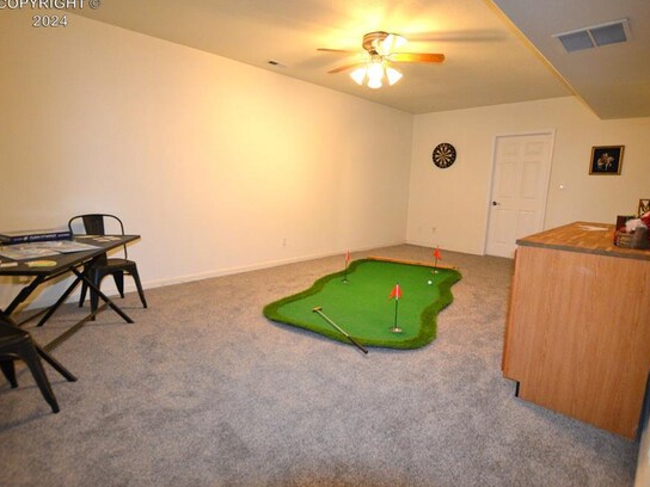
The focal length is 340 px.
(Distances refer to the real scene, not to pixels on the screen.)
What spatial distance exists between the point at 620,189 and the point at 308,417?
18.4 feet

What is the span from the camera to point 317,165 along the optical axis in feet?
17.4

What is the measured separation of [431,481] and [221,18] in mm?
3725

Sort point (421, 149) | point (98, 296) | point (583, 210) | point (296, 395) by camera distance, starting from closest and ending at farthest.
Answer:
point (296, 395) < point (98, 296) < point (583, 210) < point (421, 149)

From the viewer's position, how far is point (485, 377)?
2.22 metres

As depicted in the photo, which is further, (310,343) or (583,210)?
(583,210)

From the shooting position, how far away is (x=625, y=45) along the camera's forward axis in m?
2.37

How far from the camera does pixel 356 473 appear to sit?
1.47 meters

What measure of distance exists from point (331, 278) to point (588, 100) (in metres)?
3.74

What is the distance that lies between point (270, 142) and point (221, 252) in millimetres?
1645

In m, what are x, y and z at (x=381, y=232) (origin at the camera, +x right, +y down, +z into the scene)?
(1.14, -0.22, 6.66)

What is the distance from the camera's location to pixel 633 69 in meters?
2.87

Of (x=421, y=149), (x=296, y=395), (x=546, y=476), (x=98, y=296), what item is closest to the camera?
(x=546, y=476)

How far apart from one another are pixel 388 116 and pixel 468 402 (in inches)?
216

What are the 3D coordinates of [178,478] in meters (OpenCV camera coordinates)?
(-0.62, 1.00, 1.44)

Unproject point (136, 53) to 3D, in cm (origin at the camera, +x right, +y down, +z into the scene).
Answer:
(-192, -195, 349)

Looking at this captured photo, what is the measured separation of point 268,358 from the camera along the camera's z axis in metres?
2.42

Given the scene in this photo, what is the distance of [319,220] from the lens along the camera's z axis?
5.52m

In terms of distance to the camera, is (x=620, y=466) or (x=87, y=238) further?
(x=87, y=238)

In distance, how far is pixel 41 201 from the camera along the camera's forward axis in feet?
10.3

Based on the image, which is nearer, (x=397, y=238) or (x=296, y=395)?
(x=296, y=395)

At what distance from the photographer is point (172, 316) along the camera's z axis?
10.2 ft

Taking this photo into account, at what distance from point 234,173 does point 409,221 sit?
4097 mm
